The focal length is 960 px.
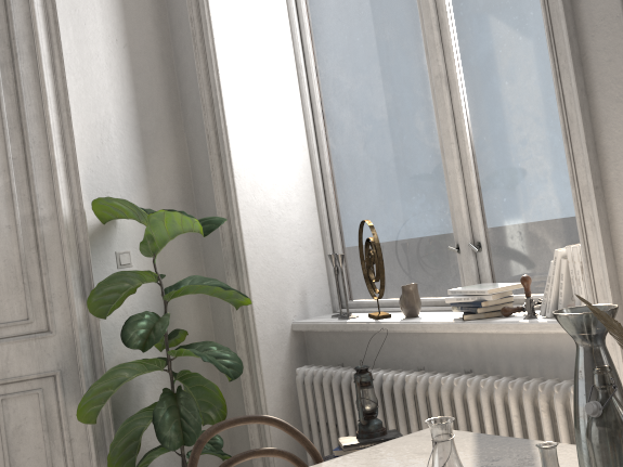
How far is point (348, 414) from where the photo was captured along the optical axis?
410 centimetres

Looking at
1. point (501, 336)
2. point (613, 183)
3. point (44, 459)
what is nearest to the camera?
point (613, 183)

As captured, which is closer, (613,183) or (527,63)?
(613,183)

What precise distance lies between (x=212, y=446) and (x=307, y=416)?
0.51 metres

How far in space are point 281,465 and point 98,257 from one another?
1256mm

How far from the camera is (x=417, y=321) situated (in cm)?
389

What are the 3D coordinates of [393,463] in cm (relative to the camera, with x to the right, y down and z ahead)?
(20, 56, 242)

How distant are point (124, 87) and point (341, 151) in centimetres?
108

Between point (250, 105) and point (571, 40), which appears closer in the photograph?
point (571, 40)

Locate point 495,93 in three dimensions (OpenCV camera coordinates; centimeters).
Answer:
(72, -55, 382)

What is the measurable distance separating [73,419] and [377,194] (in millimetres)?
1695

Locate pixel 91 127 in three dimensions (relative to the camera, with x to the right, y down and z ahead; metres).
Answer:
(-1.02, -0.49, 4.36)

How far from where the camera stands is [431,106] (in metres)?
4.09

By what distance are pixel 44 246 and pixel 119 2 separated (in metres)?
1.23

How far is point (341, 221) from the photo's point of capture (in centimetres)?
463

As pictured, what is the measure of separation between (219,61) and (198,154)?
0.48 meters

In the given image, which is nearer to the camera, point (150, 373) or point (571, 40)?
point (571, 40)

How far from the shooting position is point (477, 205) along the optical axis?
12.9 ft

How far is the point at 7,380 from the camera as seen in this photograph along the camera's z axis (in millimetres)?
4157

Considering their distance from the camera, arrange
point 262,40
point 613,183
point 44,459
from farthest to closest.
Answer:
point 262,40
point 44,459
point 613,183

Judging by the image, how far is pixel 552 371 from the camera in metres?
3.49

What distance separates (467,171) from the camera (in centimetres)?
395

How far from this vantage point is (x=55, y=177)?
13.9 feet
